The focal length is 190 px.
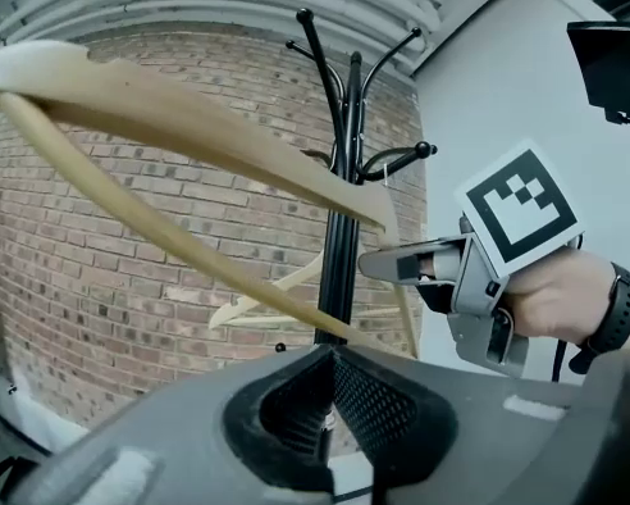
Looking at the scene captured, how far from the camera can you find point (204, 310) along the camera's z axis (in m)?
0.572

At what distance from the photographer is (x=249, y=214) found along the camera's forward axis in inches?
25.03

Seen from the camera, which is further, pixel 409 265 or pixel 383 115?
pixel 383 115

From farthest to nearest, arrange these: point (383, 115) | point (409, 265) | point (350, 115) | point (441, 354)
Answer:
1. point (383, 115)
2. point (441, 354)
3. point (350, 115)
4. point (409, 265)

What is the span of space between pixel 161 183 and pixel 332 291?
2.256 feet

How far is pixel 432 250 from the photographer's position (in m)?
0.145

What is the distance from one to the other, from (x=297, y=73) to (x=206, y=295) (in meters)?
1.038

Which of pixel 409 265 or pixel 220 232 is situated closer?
pixel 409 265

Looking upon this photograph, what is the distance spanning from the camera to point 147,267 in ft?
1.728

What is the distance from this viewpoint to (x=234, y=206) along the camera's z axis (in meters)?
0.625

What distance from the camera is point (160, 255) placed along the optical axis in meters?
0.542

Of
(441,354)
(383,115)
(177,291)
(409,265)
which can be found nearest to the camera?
(409,265)

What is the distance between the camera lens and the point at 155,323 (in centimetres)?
52.0

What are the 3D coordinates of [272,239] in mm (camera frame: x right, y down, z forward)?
(-146, -46, 651)

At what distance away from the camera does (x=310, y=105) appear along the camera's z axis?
0.734 metres

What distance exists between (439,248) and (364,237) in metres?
0.615

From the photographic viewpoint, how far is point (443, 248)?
138 millimetres

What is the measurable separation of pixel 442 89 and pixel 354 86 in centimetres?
100.1

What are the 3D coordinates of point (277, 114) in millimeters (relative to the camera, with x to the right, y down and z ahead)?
(-160, -561, 689)

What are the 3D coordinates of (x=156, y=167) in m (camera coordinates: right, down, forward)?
(-0.561, -0.299, 0.550)

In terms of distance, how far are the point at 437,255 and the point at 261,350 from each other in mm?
639

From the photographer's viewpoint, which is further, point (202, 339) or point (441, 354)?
point (441, 354)

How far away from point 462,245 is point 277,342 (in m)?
0.642
